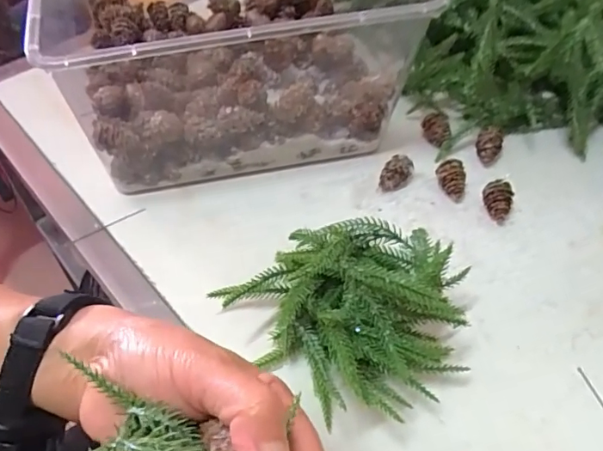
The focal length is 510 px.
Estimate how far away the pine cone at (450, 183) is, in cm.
43.5
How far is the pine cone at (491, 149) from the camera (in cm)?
46.1
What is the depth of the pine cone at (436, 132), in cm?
47.2
